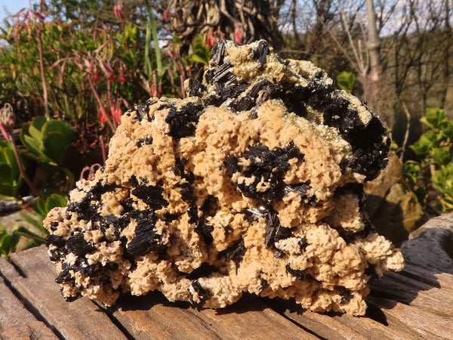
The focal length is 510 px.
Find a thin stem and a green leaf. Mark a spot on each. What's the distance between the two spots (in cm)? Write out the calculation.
Thin stem: pixel (42, 72), depth ≈ 54.3 cm
Green leaf: pixel (54, 147), depth ≈ 54.4 cm
Difference across the image ≈ 8.2 cm
Depth difference = 54.4 − 54.3 = 0.1 cm
Distance = √(difference across the image² + depth difference²) = √(8.2² + 0.1²) = 8.2 cm
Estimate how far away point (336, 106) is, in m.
0.334
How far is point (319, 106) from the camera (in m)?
0.342
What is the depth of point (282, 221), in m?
0.324
